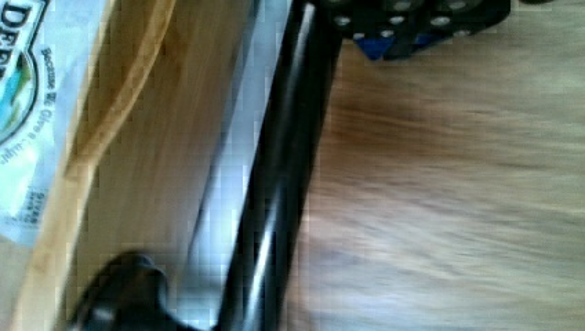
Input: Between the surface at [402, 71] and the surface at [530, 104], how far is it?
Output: My estimate is 6 centimetres.
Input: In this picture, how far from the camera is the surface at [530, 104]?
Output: The depth is 21 centimetres.
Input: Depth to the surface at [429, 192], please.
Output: The camera is 20 centimetres from the surface at [429, 192].
